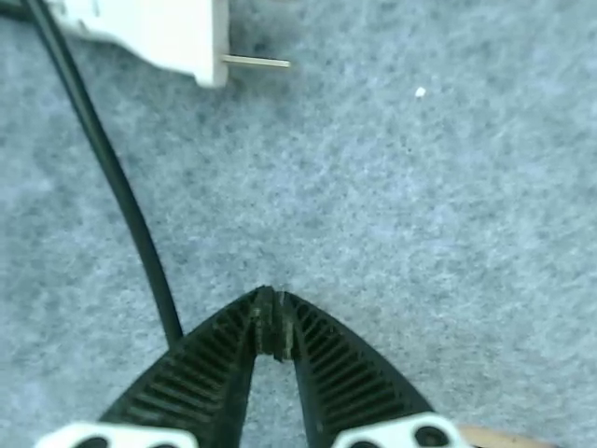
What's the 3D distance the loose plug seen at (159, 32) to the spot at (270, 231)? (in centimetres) Just about 5.3 cm.
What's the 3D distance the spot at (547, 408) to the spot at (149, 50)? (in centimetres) Just about 15.0 cm.
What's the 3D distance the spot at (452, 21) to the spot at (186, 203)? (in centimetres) Just about 7.6 cm.
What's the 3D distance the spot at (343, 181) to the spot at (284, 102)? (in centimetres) Just about 2.4 cm.
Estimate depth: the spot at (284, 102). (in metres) 0.099 m.
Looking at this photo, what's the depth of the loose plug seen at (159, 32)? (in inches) It's roughly 3.3 in from the lens.
